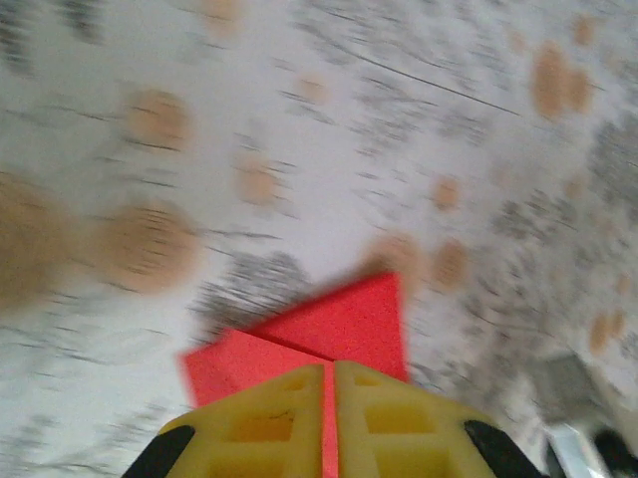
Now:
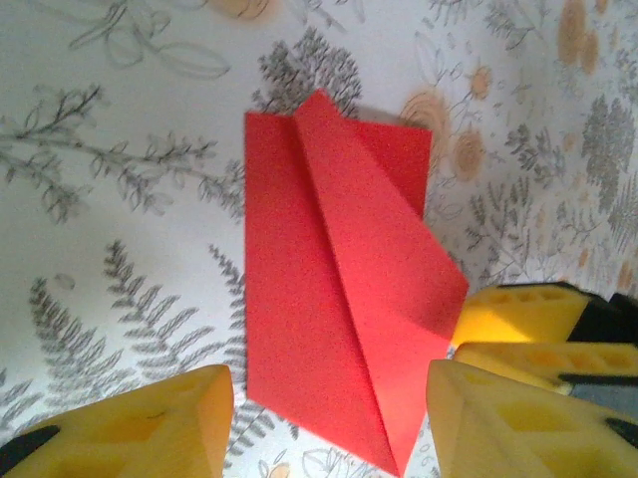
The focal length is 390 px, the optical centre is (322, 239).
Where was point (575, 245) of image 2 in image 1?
[608, 277]
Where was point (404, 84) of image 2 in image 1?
[354, 244]
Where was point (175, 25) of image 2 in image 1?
[102, 326]
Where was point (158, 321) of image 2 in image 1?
out of view
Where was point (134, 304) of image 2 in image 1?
out of view
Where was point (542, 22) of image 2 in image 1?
[509, 95]
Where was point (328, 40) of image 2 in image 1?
[259, 253]
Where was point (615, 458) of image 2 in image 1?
on the gripper
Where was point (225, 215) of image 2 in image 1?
hidden
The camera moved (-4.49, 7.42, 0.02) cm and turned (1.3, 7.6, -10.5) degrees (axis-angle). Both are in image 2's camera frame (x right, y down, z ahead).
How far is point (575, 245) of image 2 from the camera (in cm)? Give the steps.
In image 1: (608, 277)
Lens distortion: small
With the camera's turn undone = (608, 277) rotated by (-1.3, -7.6, 10.5) degrees = (525, 326)
Parallax in y = 326 − 245 = 81 px
Pixels from centre = 326 − 239 = 87 px
Depth = (focal length × move down − pixels from centre × move ahead) / parallax = (390 × 7.42 − 87 × 0.02) / 81 = (2893.8 − 1.74) / 81 = 2892.06 / 81 = 35.7 cm
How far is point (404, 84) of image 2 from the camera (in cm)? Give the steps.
In image 1: (354, 244)
Lens distortion: small
With the camera's turn undone = (354, 244) rotated by (-1.3, -7.6, 10.5) degrees = (300, 254)
Parallax in y = 254 − 84 = 170 px
Pixels from centre = 254 − 239 = 15 px
Depth = (focal length × move down − pixels from centre × move ahead) / parallax = (390 × 7.42 − 15 × 0.02) / 170 = (2893.8 − 0.3) / 170 = 2893.5 / 170 = 17.0 cm
